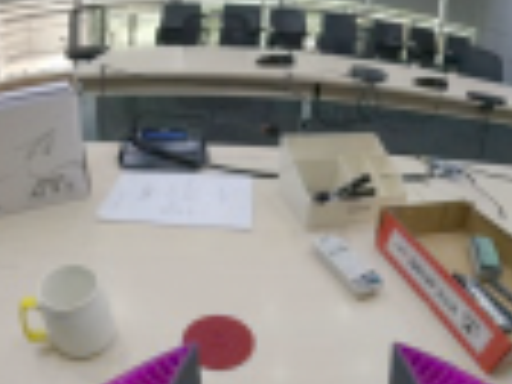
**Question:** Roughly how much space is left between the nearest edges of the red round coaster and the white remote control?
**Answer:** ~16.3 centimeters

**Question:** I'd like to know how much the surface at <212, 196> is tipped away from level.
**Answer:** ~1°

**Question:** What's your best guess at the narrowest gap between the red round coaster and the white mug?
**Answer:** ~8.8 centimeters

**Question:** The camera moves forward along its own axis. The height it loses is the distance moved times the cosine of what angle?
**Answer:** ~62°

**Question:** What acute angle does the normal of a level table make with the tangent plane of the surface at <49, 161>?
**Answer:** ~2°

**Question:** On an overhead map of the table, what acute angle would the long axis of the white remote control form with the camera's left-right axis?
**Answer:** ~66°

